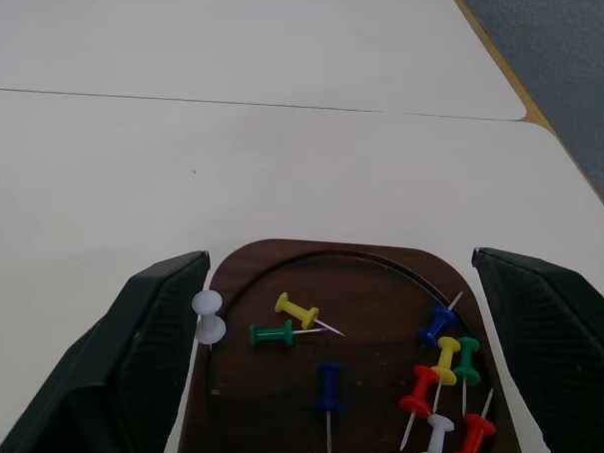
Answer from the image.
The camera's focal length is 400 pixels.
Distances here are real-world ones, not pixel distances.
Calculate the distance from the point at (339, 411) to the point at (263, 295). About 5.1 centimetres
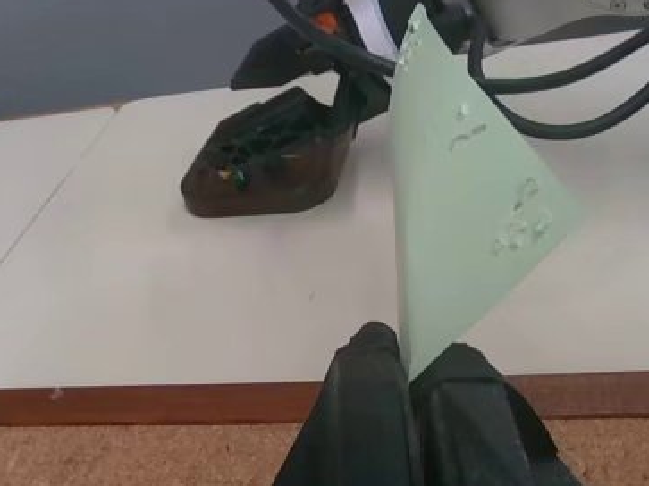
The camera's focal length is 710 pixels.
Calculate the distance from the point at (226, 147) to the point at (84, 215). About 10.4 centimetres
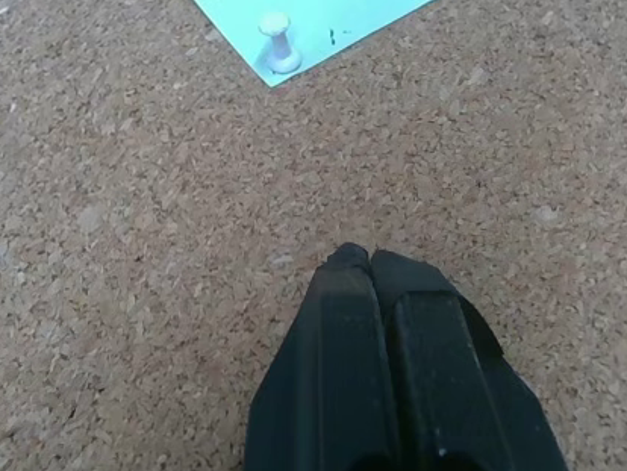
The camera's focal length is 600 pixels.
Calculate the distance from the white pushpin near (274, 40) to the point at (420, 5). About 3.9 centimetres
